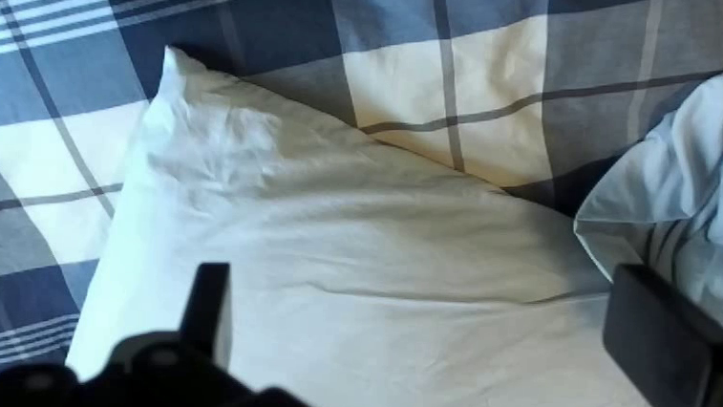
the white pillow at (373,289) camera distance: 600 millimetres
pixel (533,127) to the white pillow at (373,289) dist: 189 millimetres
straight-line distance pixel (124,157) to pixel (656,182): 458 millimetres
